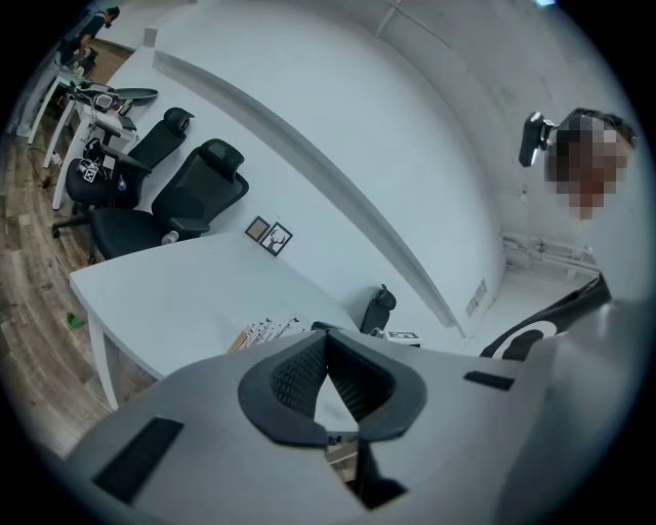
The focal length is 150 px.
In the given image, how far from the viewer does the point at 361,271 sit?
1.196 meters

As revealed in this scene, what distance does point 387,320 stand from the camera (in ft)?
4.189

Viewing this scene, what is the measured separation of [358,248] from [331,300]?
0.435 m

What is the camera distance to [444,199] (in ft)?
3.558

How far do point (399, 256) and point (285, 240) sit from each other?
0.920m

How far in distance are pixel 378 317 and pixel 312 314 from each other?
69.9cm

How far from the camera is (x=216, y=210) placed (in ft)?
2.465

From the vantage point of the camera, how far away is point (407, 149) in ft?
3.045

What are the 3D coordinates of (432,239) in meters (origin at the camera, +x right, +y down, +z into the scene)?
(0.858, -0.168, 1.127)

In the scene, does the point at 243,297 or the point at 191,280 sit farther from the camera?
the point at 243,297

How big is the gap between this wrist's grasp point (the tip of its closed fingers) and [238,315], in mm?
308

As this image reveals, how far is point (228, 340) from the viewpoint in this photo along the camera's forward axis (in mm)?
236

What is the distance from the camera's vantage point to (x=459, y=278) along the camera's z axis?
1326 millimetres

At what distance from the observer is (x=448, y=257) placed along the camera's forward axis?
4.002 feet

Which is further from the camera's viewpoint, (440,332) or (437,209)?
(440,332)

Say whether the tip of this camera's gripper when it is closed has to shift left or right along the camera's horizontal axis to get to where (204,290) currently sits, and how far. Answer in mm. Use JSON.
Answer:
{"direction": "left", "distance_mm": 283}

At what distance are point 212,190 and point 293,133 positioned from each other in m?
0.601

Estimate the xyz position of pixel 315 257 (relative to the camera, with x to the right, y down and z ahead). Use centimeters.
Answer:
(-8.9, -1.4, 110.1)

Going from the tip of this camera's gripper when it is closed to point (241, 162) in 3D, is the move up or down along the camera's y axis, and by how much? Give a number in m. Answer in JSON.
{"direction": "up", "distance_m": 0.600}

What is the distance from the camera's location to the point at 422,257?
3.736 feet

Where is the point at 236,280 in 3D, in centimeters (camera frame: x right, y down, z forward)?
(-28.2, 6.4, 43.7)

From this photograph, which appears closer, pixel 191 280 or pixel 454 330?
pixel 191 280

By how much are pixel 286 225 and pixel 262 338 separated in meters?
0.874

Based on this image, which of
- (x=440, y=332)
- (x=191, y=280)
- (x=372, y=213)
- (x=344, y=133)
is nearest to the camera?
(x=191, y=280)

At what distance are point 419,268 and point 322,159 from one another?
1.126 metres

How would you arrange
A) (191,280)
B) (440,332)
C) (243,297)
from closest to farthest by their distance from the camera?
(191,280), (243,297), (440,332)

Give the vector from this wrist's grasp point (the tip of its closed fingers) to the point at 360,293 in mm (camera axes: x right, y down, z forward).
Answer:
(261, 227, 1130)
